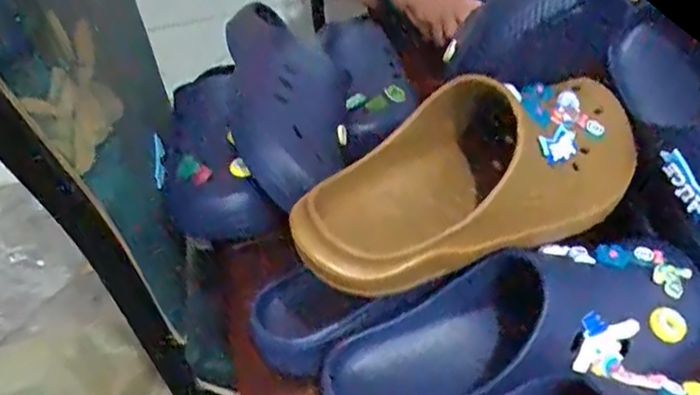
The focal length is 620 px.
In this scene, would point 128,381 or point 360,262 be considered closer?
point 360,262

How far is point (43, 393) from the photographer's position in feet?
3.226

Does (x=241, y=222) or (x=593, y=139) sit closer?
(x=593, y=139)

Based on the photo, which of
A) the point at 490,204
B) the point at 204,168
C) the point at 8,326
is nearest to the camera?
the point at 490,204

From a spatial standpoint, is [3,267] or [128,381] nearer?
[128,381]

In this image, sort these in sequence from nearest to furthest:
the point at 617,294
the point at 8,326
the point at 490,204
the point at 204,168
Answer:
the point at 490,204, the point at 617,294, the point at 204,168, the point at 8,326

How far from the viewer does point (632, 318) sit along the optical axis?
1.388 feet

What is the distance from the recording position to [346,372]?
0.463 metres

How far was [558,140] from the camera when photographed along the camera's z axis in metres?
0.442

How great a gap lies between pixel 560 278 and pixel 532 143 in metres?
0.100

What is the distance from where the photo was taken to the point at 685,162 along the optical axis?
0.454 m

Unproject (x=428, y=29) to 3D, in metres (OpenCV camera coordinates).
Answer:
(0.108, -0.230, 0.849)

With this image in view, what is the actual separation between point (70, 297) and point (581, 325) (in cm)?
121.8

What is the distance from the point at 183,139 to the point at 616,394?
456 millimetres

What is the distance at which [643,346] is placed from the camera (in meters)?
0.420

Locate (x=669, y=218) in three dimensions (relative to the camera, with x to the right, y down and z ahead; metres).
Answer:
(0.249, 0.017, 0.483)

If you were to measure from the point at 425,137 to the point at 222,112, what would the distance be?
24.8cm

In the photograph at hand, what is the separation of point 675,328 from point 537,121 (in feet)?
0.556

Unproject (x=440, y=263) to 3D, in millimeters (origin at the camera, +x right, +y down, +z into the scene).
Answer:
(58, 43, 401)

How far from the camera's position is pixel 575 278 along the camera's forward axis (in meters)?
0.439

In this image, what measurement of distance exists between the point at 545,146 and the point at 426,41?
468mm

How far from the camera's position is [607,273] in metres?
0.450

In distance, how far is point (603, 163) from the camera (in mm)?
465
